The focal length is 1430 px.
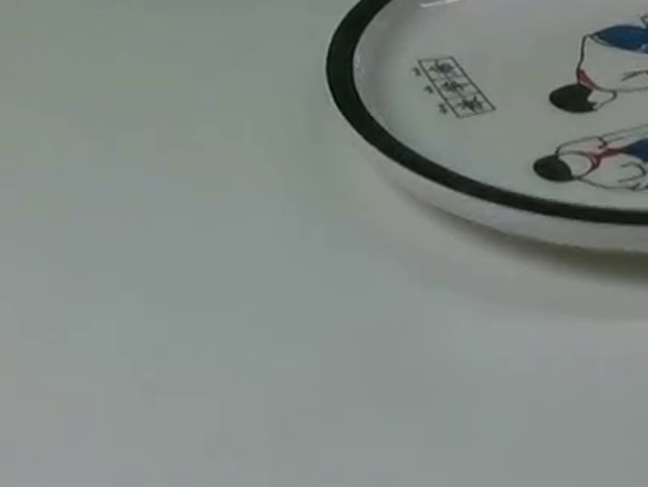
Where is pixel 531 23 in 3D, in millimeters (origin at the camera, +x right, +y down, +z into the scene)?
(69, -74, 482)

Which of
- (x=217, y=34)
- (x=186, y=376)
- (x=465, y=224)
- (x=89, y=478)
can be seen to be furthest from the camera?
(x=217, y=34)

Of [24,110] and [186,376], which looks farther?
[24,110]

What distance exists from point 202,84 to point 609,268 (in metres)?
0.163

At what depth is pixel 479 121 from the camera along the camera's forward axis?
1.427 ft

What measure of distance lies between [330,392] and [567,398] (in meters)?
0.057

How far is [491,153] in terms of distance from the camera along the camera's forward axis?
421 mm

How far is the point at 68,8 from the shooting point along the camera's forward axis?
53.4cm

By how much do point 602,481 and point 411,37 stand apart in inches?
7.79

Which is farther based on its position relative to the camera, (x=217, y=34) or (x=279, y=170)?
(x=217, y=34)

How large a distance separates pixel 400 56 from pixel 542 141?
0.063 m

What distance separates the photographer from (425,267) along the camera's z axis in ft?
1.269

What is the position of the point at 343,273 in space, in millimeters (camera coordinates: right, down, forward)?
(5, 8, 386)

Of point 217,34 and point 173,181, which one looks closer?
point 173,181

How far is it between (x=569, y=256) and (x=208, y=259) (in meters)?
0.098

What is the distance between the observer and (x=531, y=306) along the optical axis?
14.56 inches

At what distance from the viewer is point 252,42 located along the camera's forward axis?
502 millimetres

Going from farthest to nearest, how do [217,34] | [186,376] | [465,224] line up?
[217,34]
[465,224]
[186,376]

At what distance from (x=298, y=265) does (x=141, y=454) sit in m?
0.081

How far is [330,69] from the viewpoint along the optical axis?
0.435 m

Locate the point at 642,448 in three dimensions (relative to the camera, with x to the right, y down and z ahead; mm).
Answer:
(72, 46, 325)

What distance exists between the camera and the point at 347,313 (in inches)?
14.64

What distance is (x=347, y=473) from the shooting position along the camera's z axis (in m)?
0.324
